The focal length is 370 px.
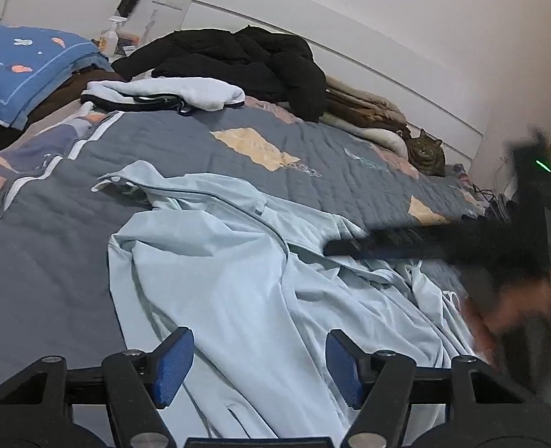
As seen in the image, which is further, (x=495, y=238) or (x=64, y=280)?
(x=64, y=280)

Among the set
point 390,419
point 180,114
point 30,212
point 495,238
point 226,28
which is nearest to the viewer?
point 390,419

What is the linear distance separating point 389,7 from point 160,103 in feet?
4.624

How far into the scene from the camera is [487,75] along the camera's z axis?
5.653 feet

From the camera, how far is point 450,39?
1633 mm

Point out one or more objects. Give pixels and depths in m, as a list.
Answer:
- grey quilted bed (1,266): 0.265 m
- rumpled pale blue garment (249,280): 0.364 m

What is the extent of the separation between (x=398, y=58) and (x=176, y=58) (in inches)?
42.72

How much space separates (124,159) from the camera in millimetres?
526

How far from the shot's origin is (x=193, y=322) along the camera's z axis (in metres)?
0.286

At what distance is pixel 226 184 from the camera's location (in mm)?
544

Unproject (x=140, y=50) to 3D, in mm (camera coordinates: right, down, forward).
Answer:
(-546, -720, 1336)

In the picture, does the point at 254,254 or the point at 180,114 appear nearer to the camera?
the point at 254,254

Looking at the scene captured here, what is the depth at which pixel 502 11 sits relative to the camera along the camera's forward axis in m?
1.538

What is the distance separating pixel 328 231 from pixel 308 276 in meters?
0.118

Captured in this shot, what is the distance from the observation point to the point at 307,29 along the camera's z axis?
1.583 metres

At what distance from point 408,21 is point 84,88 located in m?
1.559

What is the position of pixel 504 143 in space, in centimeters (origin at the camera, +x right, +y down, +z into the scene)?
(139.7, -50.3, 191.6)

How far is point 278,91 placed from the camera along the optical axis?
1.356 metres
